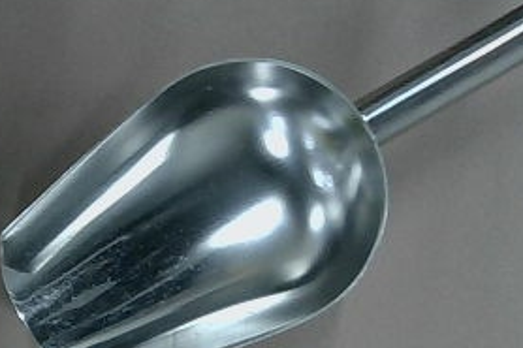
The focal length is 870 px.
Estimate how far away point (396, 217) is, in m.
0.35
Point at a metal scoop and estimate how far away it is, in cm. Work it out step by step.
Location: (222, 219)
Opposite edges: (239, 60), (377, 239)
Size in the image = √((377 − 239)² + (239 − 60)²) = 226 px
Actual size ≈ 8.1 cm
Distance = focal length × actual size ÷ size in the image = 870 × 8.1 ÷ 226 = 31.2 cm
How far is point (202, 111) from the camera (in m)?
0.33
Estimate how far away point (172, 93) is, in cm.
32.3
